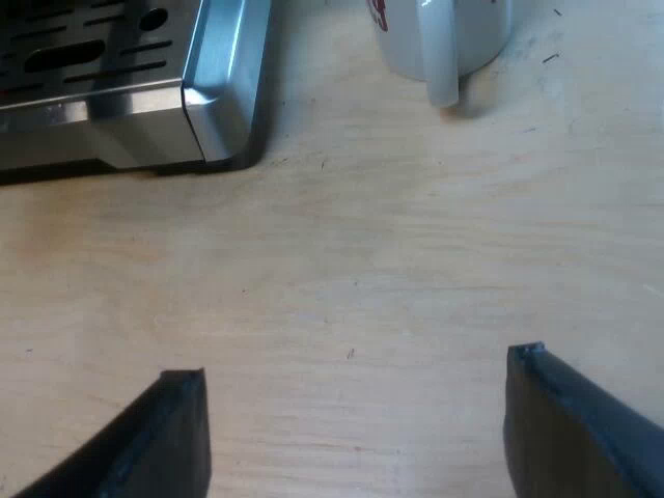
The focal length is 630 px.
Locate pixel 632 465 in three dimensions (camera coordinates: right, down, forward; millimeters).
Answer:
(34, 24, 75)

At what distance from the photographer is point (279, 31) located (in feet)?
1.403

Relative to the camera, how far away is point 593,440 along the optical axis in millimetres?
83

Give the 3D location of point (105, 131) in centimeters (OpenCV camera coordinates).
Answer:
(-13.1, -7.2, 35.3)

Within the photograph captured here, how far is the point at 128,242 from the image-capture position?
368 mm

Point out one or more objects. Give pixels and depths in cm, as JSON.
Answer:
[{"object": "white mug", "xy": [441, 42], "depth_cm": 30.1}]

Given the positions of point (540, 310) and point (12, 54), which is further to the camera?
point (12, 54)

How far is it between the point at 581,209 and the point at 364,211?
0.354 feet

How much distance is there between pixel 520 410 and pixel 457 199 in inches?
8.96

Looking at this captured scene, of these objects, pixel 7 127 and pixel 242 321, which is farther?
pixel 7 127

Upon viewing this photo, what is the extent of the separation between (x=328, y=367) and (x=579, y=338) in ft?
0.371

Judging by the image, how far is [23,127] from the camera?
360 mm

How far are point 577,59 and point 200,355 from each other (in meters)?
0.258

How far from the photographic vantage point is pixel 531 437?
10.5 cm

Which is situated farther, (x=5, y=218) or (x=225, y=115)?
(x=5, y=218)

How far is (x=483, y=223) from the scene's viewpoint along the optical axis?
31.7 cm

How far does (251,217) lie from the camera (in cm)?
35.5

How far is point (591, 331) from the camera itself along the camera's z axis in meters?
0.277
